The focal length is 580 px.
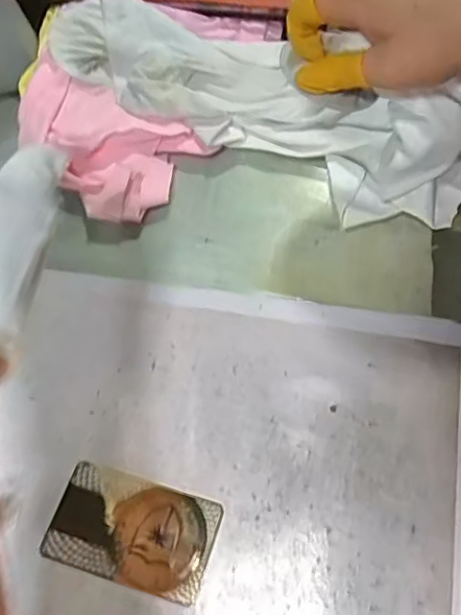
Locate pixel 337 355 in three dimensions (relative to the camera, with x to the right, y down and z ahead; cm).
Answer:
(6.5, 2.8, 34.3)

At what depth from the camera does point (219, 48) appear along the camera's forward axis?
434 millimetres

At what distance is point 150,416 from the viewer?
13.72 inches

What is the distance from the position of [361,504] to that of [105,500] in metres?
0.14

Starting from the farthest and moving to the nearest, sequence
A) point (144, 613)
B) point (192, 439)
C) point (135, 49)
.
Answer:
point (135, 49)
point (192, 439)
point (144, 613)

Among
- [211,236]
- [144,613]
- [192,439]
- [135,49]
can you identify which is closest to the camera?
[144,613]

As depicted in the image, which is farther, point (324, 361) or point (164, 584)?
point (324, 361)

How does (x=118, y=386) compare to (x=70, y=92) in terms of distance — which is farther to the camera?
(x=70, y=92)

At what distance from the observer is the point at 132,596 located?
311 millimetres

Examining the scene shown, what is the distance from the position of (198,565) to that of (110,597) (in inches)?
1.78

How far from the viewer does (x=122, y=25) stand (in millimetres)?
435

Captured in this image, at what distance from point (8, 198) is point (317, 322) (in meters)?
0.19

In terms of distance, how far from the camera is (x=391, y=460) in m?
0.31

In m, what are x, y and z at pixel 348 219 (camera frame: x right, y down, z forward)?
(0.080, -0.059, 0.378)

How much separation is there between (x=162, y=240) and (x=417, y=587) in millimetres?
256

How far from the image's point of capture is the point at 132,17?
433mm

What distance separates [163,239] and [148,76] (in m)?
0.13

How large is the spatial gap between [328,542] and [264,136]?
27.0 centimetres

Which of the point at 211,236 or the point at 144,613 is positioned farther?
the point at 211,236

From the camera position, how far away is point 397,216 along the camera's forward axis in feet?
1.24

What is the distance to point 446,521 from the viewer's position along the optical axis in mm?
297

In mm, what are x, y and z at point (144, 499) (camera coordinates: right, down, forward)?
(-44, 101, 329)

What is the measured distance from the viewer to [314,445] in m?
0.33
